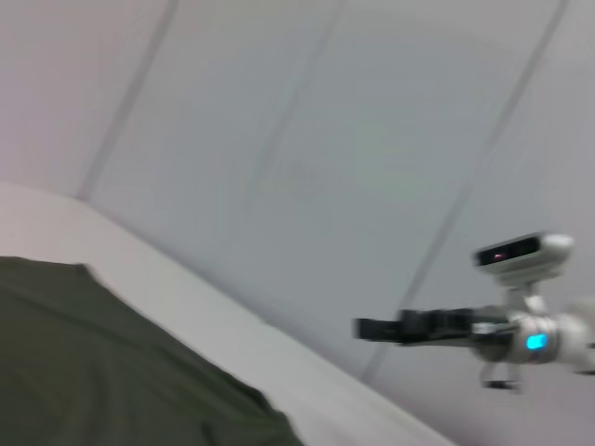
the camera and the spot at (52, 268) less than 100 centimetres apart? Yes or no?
yes
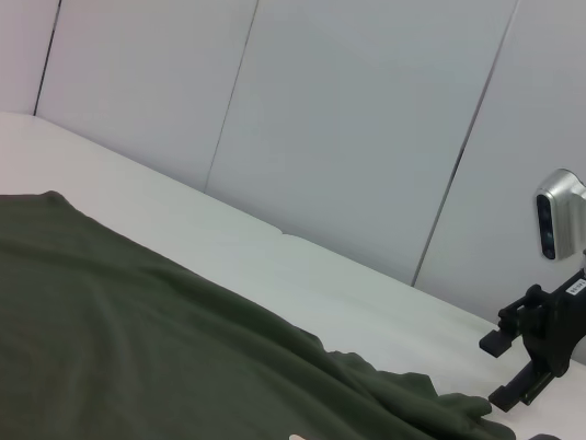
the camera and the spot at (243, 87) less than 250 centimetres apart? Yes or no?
yes
